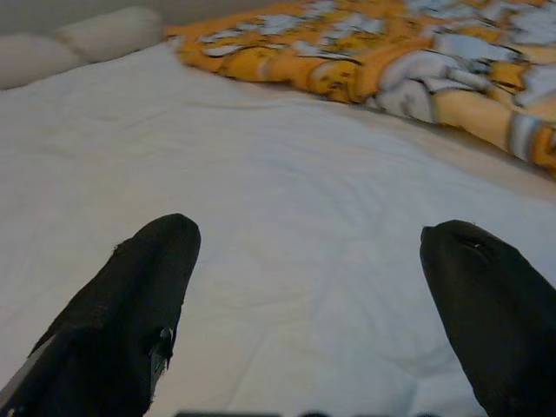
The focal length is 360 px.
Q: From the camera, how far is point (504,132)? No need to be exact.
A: The distance between the camera and point (504,132) comes out to 0.38 m.
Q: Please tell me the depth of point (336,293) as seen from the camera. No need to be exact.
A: The range from the camera to point (336,293) is 0.31 m.
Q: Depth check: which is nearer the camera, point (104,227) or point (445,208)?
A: Of point (104,227) and point (445,208), nearest the camera position is point (445,208).
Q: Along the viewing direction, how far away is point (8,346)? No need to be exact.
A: Point (8,346) is at a depth of 0.31 m.
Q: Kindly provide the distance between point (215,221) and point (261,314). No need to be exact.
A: In the real scene, point (215,221) and point (261,314) are separated by 0.14 m, point to point.
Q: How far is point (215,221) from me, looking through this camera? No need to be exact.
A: Point (215,221) lies at roughly 0.41 m from the camera.
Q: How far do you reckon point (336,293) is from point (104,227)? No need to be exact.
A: Point (104,227) lies at a distance from point (336,293) of about 0.29 m.
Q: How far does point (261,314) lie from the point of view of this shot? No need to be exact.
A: Relative to the camera, point (261,314) sits at a depth of 0.31 m.
